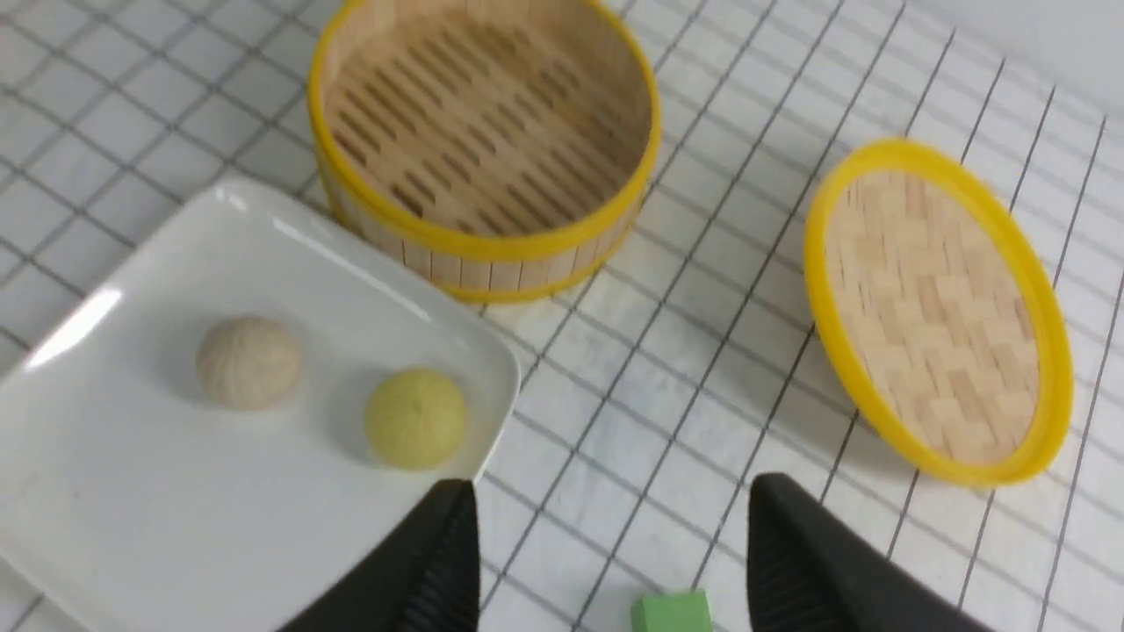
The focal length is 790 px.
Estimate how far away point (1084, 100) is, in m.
0.699
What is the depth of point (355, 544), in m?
0.436
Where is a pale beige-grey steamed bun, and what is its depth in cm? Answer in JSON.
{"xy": [248, 361], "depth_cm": 43.8}
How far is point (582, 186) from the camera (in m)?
0.541
